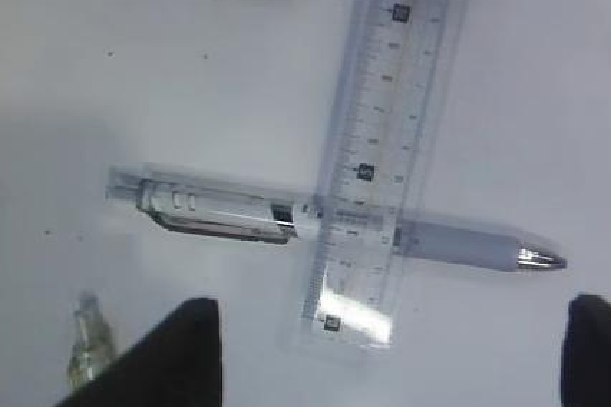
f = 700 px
Please report the distance between the fingertips and the pen at pixel 182,207. Answer in centimeters. A rough figure will do. Format: JSON
=> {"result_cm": 12}
Measure how far the ruler is from the gripper's fingertips. Answer in centimeters. A rough figure will do. Format: JSON
=> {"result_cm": 12}
